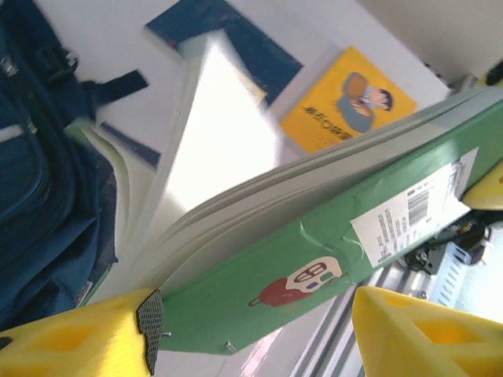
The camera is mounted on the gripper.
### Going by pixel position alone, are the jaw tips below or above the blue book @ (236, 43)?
below

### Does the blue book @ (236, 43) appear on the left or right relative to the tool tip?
left

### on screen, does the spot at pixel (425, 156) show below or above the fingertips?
above

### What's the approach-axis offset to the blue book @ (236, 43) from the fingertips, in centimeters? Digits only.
40

